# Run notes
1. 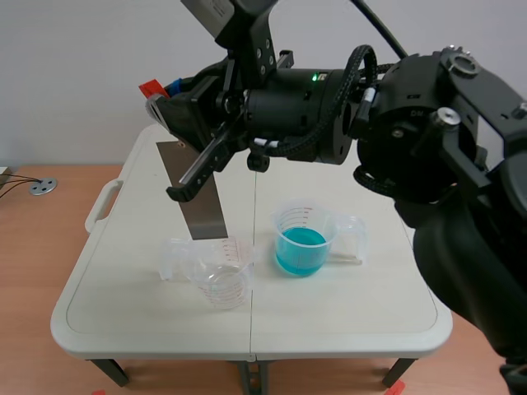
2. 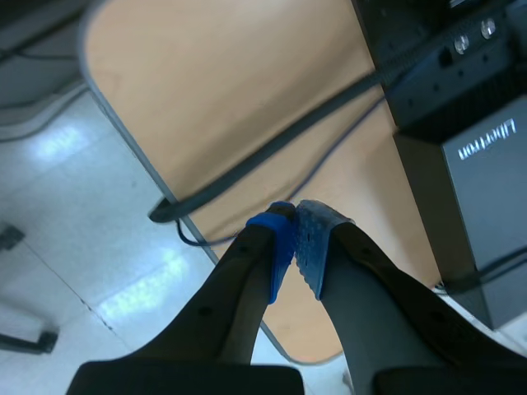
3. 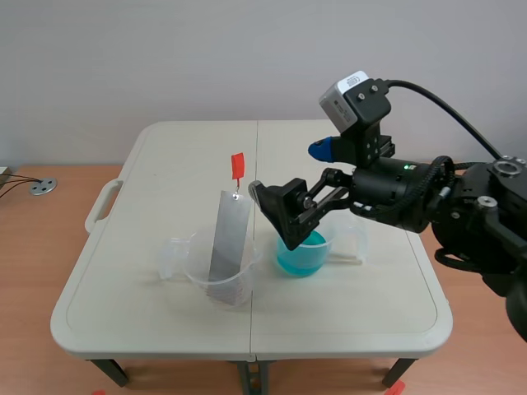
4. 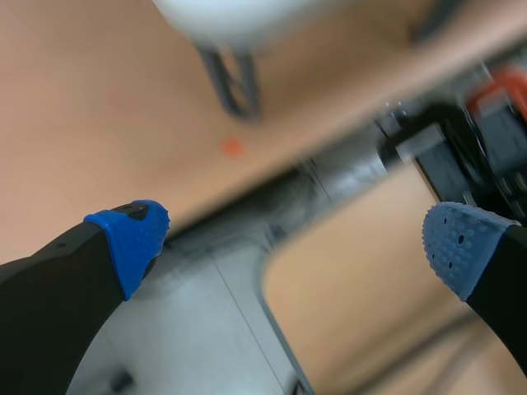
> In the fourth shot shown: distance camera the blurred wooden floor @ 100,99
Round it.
42 centimetres.
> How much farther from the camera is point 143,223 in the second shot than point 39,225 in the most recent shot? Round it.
68 centimetres.
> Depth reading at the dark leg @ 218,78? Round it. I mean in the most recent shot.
30 centimetres.
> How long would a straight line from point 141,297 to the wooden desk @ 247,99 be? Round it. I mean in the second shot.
107 centimetres.
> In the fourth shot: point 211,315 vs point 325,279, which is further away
Point 211,315.
